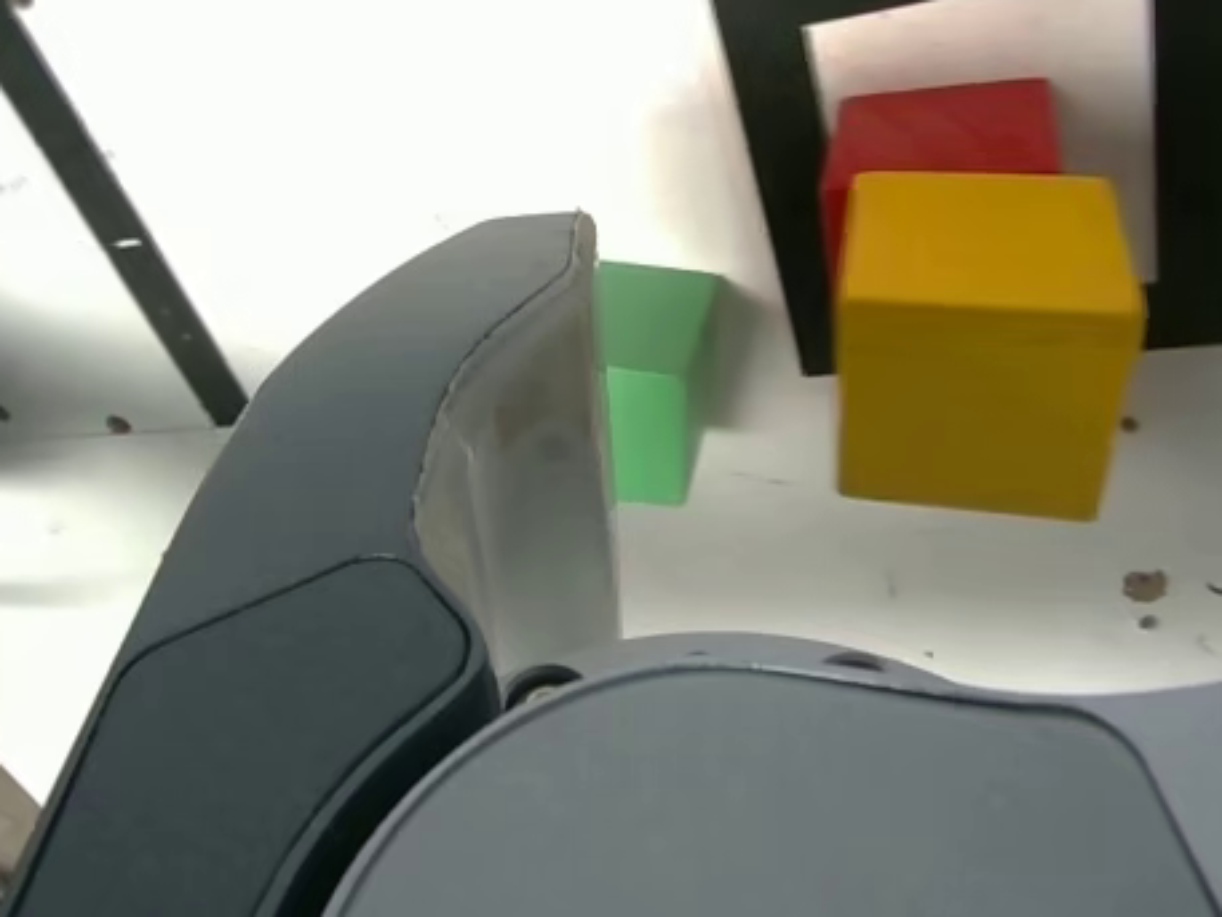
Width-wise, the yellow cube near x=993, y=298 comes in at 4.1 centimeters.
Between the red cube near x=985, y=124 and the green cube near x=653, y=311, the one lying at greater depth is the green cube.
